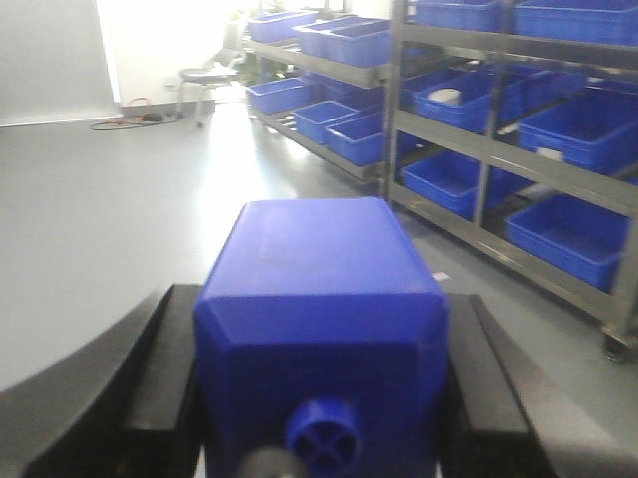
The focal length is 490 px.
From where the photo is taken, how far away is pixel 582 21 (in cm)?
149.5

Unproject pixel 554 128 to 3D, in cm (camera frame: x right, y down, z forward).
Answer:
(92.0, -32.9, 184.7)

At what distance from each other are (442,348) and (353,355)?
0.61 inches

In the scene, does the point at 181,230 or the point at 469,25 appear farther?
the point at 181,230

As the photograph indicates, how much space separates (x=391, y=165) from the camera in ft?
8.299

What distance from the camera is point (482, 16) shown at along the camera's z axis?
182.1cm

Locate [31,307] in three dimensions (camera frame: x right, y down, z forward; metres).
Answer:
(-1.041, 0.340, 1.911)

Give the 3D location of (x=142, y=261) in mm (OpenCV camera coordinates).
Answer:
(-728, 195, 2226)

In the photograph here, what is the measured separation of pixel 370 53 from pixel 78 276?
1700mm

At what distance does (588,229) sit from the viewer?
1916 mm

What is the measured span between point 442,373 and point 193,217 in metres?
2.638

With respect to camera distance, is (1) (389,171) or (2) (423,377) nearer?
(2) (423,377)

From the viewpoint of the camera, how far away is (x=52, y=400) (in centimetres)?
6.9

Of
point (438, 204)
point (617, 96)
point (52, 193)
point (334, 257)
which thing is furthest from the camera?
point (52, 193)

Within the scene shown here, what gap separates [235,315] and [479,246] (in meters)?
2.144

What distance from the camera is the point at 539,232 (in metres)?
1.973

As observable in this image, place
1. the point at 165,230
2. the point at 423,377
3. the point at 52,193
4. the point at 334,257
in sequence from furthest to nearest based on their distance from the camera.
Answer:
the point at 52,193 > the point at 165,230 > the point at 334,257 > the point at 423,377

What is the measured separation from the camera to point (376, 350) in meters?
0.077

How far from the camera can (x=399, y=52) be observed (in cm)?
226.5

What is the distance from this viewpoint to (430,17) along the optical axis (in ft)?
6.739

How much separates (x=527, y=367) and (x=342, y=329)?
0.033 metres

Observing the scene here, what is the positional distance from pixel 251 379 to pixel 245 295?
1.3 centimetres

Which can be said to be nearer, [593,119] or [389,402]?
[389,402]
